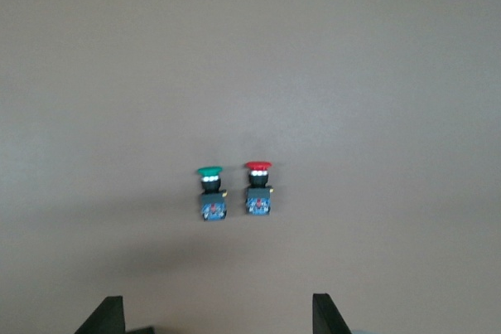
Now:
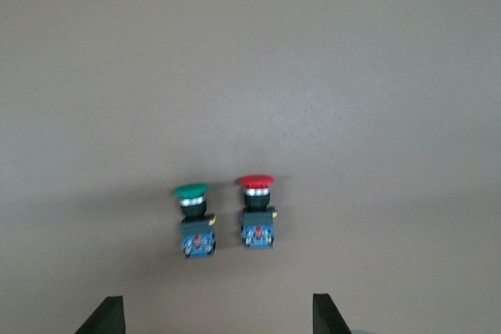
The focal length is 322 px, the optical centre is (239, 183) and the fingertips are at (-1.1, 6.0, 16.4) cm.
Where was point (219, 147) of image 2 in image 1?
[232, 140]
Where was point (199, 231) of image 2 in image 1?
[214, 201]
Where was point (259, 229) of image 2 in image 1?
[259, 201]
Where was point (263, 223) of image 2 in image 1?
[262, 196]
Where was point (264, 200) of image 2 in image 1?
[264, 180]
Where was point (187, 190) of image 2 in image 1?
[207, 170]
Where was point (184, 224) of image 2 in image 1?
[204, 195]
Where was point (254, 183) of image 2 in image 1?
[257, 166]
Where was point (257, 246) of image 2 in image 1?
[257, 213]
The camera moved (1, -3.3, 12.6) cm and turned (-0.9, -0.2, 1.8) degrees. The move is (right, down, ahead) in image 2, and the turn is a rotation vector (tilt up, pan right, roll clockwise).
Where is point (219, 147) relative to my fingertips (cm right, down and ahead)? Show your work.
In image 1: (232, 140)
Lens distortion: small, but the point shifts too little to triangulate reliably
Estimated depth ≈ 36.7 cm
Right of the camera = (x - centre x) * depth / focal length = (219 - 239) * 36.7 / 322 = -2.3 cm
Down from the camera = (y - centre y) * depth / focal length = (147 - 183) * 36.7 / 322 = -4.1 cm
Offset = (right, down, depth) - fingertips = (-2.3, -4.1, 36.7) - (-1.1, 6.0, 16.4) = (-1.2, -10.1, 20.3) cm
Would the fingertips close on that exact spot? no
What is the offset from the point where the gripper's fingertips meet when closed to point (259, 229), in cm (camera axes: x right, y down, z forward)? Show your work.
In image 1: (259, 201)
Lens distortion: small
Without the rotation = (259, 201) rotated by (0.9, 0.2, -1.8) degrees = (261, 195)
Parallax in y = 195 - 229 = -34 px
Pixels from centre = 195 - 183 = 12 px
Depth = (focal length * move down - pixels from centre * move ahead) / parallax = (322 * (-3.3) - 12 * 12.6) / (-34) = (-1062.6 - 151.2) / (-34) = -1213.8 / (-34) = 35.7 cm
Right of the camera = (x - centre x) * depth / focal length = (259 - 239) * 35.7 / 322 = 2.2 cm
Down from the camera = (y - centre y) * depth / focal length = (229 - 183) * 35.7 / 322 = 5.1 cm
Offset = (right, down, depth) - fingertips = (2.2, 5.1, 35.7) - (-1.1, 6.0, 16.4) = (3.3, -0.9, 19.3) cm
Would the fingertips close on that exact spot? no
